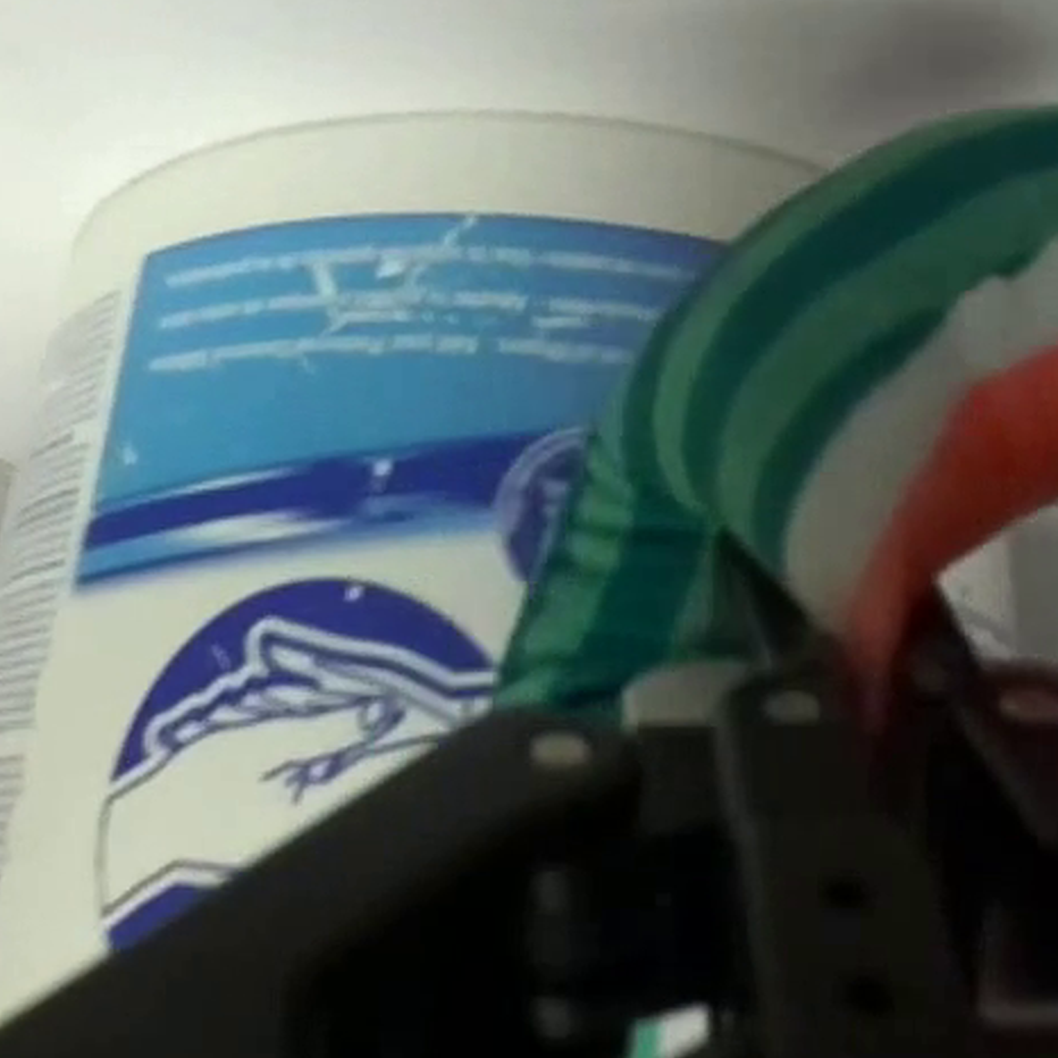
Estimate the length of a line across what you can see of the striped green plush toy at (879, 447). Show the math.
Physical size ≈ 3.7 cm
Edge pixels: (711, 276), (977, 546)
Size in the image = sqrt((977 - 711)^2 + (546 - 276)^2) = 379 px
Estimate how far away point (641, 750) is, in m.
0.13
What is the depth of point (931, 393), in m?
0.14
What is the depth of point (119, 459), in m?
0.23
